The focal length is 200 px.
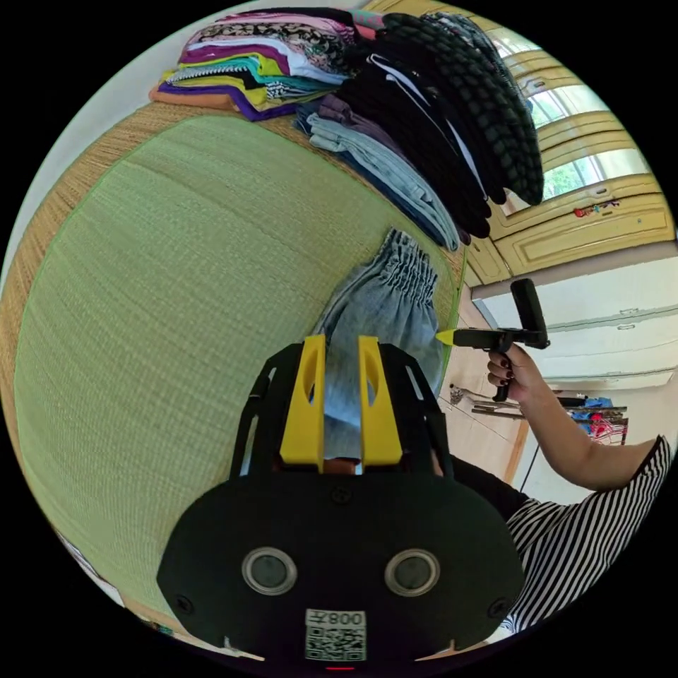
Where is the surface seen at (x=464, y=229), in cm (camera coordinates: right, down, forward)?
(31.7, -30.3, 41.1)

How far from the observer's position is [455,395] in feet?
4.912

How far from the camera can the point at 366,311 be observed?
0.989 ft

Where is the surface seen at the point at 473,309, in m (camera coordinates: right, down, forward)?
(1.430, -0.396, 1.894)

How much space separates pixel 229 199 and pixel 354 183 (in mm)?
269

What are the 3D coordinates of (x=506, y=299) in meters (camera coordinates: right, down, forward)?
(1.660, -0.474, 1.585)

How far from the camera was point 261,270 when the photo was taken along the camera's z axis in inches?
10.25

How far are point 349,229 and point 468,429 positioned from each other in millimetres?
2235

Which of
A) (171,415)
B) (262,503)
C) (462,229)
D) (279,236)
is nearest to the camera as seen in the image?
(262,503)

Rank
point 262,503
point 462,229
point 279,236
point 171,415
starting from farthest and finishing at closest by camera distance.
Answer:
point 462,229
point 279,236
point 171,415
point 262,503

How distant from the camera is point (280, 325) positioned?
0.876 feet

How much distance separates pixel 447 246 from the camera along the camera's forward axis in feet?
1.463

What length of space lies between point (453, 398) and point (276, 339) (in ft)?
5.475

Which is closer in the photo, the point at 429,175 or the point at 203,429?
the point at 203,429

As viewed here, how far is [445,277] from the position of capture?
443 millimetres

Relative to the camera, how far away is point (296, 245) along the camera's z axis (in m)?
0.287

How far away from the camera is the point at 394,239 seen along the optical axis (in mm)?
343

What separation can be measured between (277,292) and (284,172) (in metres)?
0.255

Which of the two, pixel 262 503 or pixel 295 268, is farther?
pixel 295 268

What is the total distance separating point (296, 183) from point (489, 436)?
3056 mm

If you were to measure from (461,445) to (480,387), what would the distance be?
0.631 m

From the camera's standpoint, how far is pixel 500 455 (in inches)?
89.90
